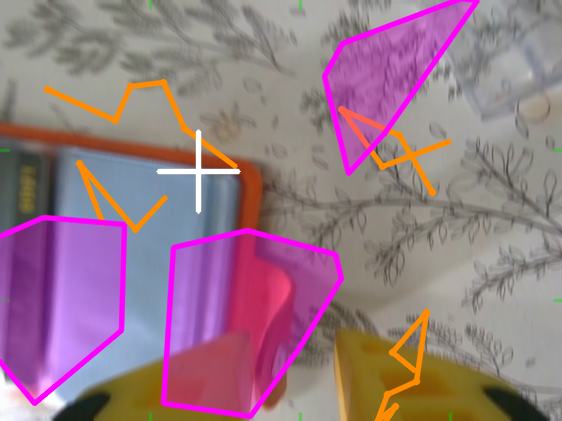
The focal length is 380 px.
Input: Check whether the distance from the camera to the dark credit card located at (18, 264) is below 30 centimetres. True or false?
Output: True.
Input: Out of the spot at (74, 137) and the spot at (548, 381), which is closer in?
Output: The spot at (548, 381).
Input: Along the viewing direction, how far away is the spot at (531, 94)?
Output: 11.0 centimetres.
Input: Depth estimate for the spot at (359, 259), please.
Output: 12.5 centimetres.
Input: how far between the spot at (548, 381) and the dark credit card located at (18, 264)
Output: 18.2 centimetres.
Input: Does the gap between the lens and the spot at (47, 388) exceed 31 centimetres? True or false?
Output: False.
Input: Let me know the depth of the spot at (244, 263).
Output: 12.8 centimetres.
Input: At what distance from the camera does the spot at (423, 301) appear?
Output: 12.2 centimetres.
